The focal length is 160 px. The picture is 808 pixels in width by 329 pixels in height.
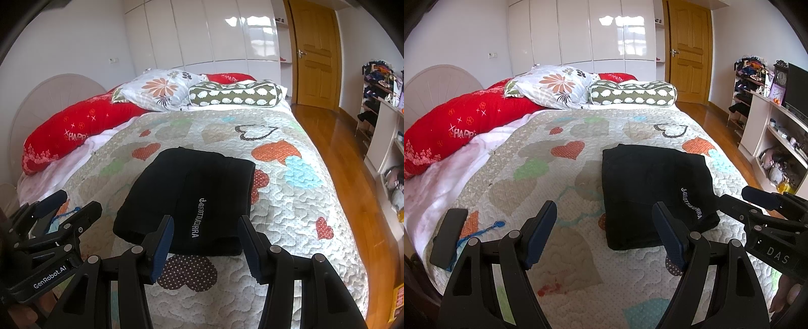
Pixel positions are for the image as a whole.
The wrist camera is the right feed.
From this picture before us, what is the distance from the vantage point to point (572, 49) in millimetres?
1649

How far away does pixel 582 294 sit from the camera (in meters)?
0.143

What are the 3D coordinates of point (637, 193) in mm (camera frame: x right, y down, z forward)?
(48, 40, 219)

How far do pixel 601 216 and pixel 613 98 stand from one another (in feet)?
1.866

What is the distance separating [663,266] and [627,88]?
69.8 centimetres

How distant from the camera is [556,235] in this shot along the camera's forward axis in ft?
0.702

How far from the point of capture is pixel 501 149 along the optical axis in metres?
0.437

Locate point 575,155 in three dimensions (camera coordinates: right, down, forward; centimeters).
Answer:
(-7.1, -2.5, 38.5)

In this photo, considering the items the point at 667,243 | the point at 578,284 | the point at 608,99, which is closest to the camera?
the point at 667,243

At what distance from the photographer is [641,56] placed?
1674 millimetres

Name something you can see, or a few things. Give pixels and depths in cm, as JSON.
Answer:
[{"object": "glossy wardrobe", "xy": [606, 33], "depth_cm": 149.3}, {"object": "folded black pants", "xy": [651, 187], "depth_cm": 22.8}]

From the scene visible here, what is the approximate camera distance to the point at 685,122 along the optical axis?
50.4 centimetres

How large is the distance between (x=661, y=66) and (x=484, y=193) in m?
2.882

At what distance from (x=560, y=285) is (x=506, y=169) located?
0.325 meters

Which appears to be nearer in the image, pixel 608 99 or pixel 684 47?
pixel 608 99

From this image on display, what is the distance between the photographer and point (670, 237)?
7.8 centimetres

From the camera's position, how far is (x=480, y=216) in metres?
0.235

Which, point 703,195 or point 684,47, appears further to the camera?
point 684,47
